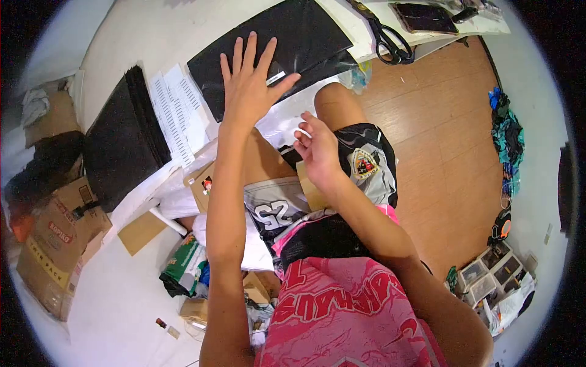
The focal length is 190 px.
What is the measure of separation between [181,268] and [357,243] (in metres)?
1.312

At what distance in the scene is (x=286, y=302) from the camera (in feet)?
0.778

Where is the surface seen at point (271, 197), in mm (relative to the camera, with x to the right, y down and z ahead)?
(-34, 17, 439)

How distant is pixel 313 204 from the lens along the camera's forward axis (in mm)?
410

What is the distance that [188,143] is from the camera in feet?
1.170

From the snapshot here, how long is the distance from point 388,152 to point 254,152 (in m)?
0.323

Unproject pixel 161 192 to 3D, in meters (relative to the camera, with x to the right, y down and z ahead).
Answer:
(-0.983, 0.019, 1.248)

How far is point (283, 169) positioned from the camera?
1.521ft

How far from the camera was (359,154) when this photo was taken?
367 millimetres

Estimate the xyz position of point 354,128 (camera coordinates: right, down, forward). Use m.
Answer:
(0.142, -0.128, 0.360)

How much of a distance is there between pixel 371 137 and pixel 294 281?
0.325 meters

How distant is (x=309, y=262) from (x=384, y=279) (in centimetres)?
15.3

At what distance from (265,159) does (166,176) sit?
0.842 feet

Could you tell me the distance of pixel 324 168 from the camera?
289mm

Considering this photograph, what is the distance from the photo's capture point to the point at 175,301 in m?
1.120

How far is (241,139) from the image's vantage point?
276 mm

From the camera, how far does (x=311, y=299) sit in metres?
0.238
